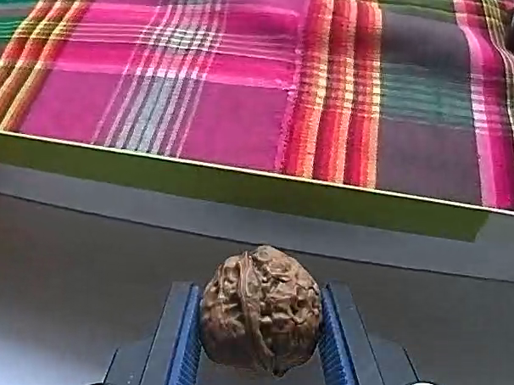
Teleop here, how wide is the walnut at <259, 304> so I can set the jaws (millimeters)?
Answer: 26 millimeters
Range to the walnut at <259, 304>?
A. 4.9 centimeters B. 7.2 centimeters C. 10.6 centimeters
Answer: C
